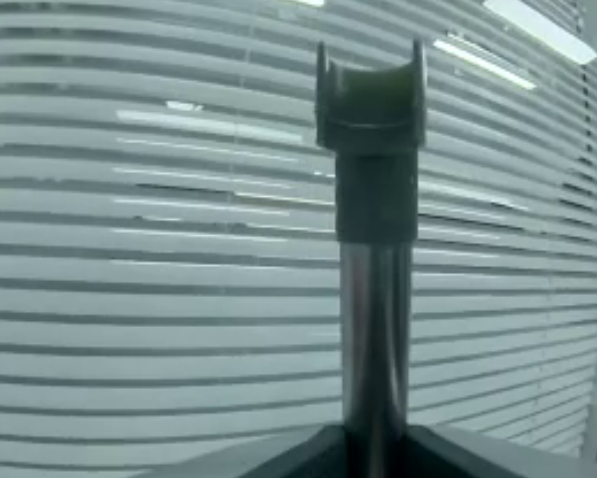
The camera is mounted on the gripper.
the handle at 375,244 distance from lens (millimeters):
77
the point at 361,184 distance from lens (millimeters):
75
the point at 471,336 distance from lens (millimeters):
308
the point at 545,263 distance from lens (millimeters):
342
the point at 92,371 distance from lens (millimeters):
222
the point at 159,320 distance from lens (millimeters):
237
